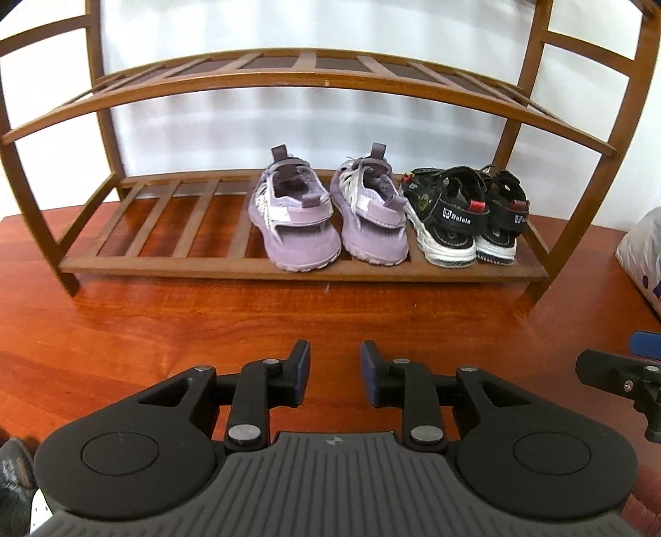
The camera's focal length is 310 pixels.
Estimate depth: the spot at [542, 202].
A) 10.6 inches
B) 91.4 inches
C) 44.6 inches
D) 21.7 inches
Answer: D)
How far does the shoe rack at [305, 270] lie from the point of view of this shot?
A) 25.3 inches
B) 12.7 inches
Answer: B)
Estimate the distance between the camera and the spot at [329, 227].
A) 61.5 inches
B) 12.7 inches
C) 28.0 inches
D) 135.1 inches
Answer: B)
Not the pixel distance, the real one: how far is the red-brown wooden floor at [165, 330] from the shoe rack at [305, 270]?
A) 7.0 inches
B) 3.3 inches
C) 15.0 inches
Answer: A)
